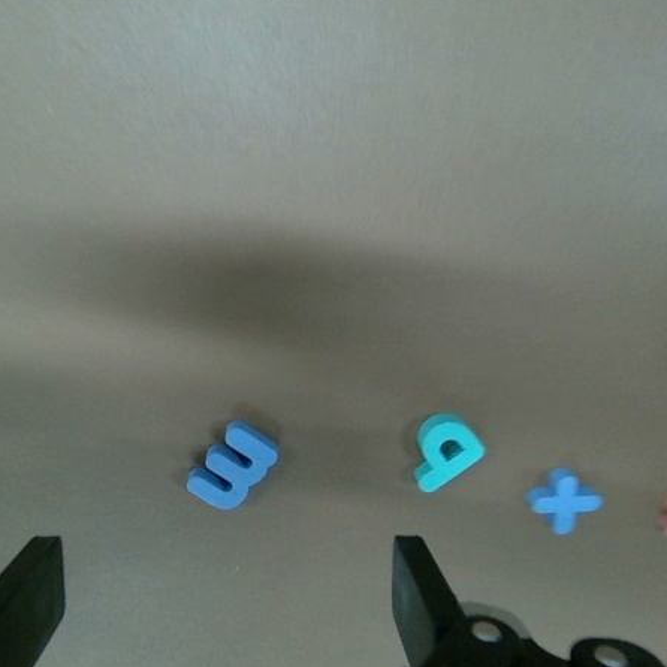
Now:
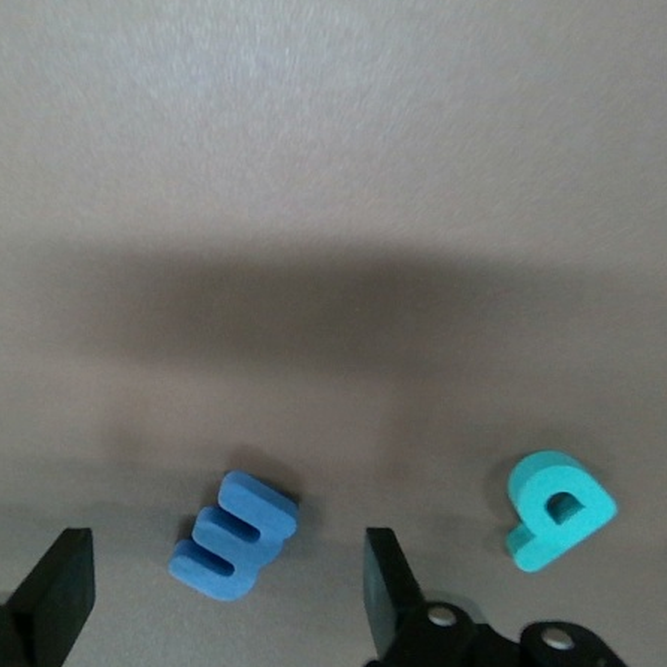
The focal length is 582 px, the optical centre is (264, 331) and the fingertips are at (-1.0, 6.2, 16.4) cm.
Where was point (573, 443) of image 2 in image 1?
[460, 408]
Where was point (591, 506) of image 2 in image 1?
[469, 449]
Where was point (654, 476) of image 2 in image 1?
[509, 430]
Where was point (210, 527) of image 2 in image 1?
[218, 457]
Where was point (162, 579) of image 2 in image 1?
[180, 494]
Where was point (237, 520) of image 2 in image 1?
[237, 453]
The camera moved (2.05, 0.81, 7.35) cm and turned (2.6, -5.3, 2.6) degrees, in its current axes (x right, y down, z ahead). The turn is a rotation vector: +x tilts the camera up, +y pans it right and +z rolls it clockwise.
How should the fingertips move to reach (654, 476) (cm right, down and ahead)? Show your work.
Same point in image 1: (509, 430)
Lens distortion: small
Without the rotation = (509, 430) rotated by (-2.6, 5.3, -2.6) degrees = (583, 449)
Shift in x = 583 - 654 = -71 px
Pixels from centre = 583 - 264 = 319 px
Depth = (focal length × move right - pixels from centre × move ahead) / shift = (582 × 2.05 - 319 × 7.35) / (-71) = (1193.1 - 2344.65) / (-71) = -1151.55 / (-71) = 16.2 cm
Right of the camera ≈ 11.0 cm
Down from the camera ≈ 4.1 cm
From the fingertips = (right, down, depth) - fingertips = (11.0, 4.1, 16.2) - (-1.0, 6.2, 16.4) = (12.0, -2.1, -0.2) cm
Would closing now pinch that exact spot? no
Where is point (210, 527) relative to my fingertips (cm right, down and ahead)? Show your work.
Same point in image 1: (218, 457)
Lens distortion: small
Without the rotation = (218, 457) rotated by (-2.6, 5.3, -2.6) degrees = (278, 485)
Shift in x = 278 - 210 = 68 px
Pixels from centre = 278 - 264 = 14 px
Depth = (focal length × move right - pixels from centre × move ahead) / shift = (582 × 2.05 - 14 × 7.35) / 68 = (1193.1 - 102.9) / 68 = 1090.2 / 68 = 16.0 cm
Right of the camera = (x - centre x) × depth / focal length = (210 - 264) × 16.0 / 582 = -1.5 cm
Down from the camera = (y - centre y) × depth / focal length = (527 - 331) × 16.0 / 582 = 5.4 cm
From the fingertips = (right, down, depth) - fingertips = (-1.5, 5.4, 16.0) - (-1.0, 6.2, 16.4) = (-0.5, -0.8, -0.4) cm
Would closing now pinch that exact spot? yes
